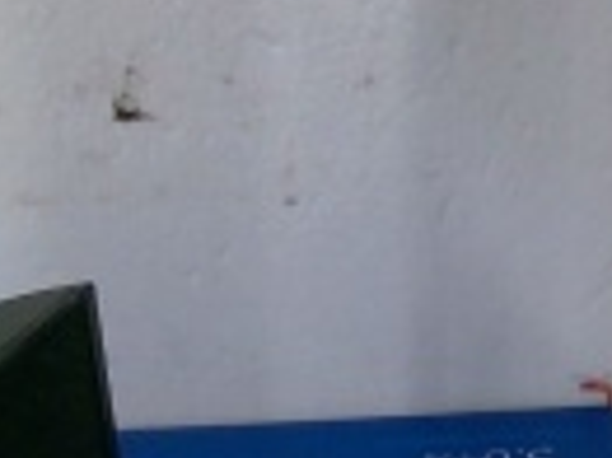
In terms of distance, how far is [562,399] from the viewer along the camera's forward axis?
0.257m

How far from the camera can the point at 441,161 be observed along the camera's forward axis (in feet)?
0.807

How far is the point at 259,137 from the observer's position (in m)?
0.251

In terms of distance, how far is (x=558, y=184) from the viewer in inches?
9.59

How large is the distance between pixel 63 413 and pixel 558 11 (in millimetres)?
174

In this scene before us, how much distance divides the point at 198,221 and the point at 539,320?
0.088 meters

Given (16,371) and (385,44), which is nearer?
(16,371)

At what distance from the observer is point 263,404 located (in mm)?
268

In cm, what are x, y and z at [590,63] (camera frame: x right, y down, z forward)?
(6.7, -3.9, 23.5)

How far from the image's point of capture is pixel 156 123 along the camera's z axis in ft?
0.831

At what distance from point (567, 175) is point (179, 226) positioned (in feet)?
0.313

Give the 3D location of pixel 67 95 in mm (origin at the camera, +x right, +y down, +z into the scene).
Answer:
(-53, -30, 254)

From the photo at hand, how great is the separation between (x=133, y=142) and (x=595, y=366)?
12.7cm

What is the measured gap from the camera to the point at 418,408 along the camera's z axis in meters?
0.263

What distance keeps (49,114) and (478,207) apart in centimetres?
10.3

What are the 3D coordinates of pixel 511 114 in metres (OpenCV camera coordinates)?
(0.050, -0.027, 0.241)

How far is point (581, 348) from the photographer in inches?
9.95

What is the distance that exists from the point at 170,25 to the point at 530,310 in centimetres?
10.9

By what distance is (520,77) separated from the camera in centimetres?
23.8
